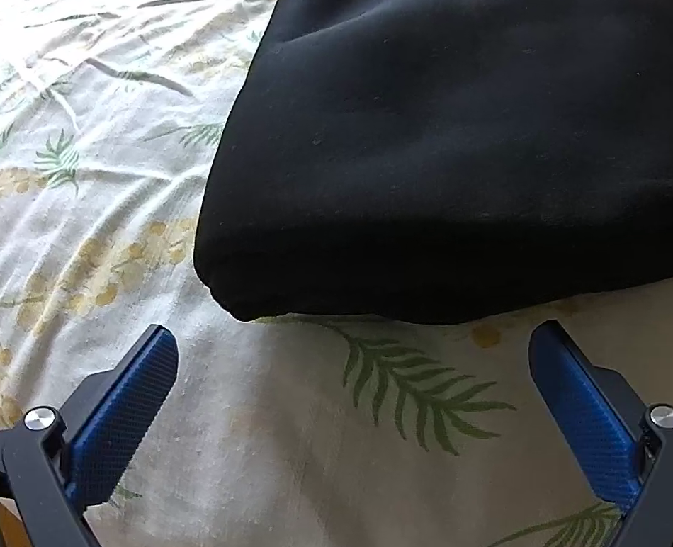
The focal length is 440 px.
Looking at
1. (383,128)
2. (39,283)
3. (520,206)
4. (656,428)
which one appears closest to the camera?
(656,428)

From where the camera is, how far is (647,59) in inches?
5.17

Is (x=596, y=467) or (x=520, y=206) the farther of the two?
(x=520, y=206)

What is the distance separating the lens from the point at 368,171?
0.12 meters

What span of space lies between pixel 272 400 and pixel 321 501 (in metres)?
0.03

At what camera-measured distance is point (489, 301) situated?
0.12 m

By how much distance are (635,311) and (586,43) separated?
10.9cm

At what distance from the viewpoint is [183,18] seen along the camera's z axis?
28.3 cm

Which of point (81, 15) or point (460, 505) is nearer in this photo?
point (460, 505)

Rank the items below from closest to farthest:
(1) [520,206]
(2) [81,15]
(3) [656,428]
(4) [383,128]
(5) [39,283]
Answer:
(3) [656,428] < (1) [520,206] < (4) [383,128] < (5) [39,283] < (2) [81,15]

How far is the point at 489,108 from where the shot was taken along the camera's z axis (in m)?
0.13

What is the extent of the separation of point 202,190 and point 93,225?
0.05 m

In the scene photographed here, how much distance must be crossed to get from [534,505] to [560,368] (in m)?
0.05

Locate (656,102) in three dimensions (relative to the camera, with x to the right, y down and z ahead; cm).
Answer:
(11.9, -5.9, 12.1)

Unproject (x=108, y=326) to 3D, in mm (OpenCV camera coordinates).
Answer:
(-83, 22, 144)

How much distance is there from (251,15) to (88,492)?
305 millimetres

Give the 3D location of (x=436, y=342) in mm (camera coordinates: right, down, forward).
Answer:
(31, 22, 133)

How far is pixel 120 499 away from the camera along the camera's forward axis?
4.54 inches

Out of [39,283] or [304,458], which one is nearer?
[304,458]

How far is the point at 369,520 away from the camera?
0.11m

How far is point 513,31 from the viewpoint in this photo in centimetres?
14.7

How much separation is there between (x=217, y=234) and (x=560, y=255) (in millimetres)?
92

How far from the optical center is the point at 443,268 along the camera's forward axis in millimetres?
111
